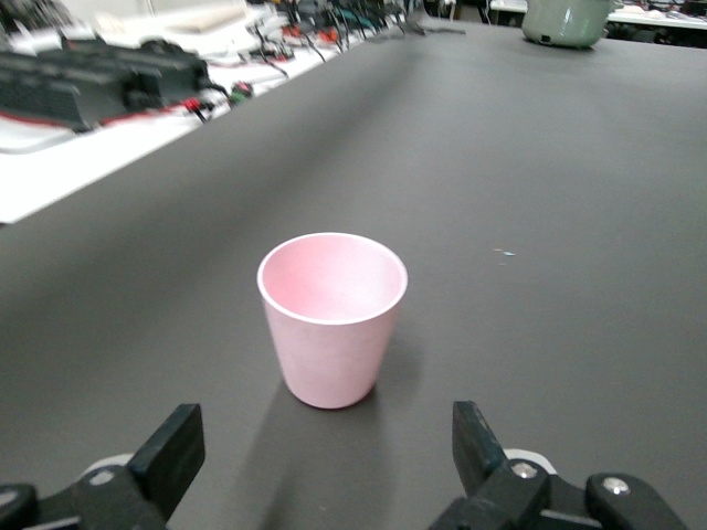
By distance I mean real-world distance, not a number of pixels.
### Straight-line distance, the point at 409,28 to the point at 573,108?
Close to 32.4 inches.

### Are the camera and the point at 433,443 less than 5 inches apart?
nope

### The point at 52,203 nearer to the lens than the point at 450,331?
nope

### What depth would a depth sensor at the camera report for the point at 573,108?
I'd say 30.6 inches.

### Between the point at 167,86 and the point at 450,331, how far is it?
Best guess: 22.7 inches.

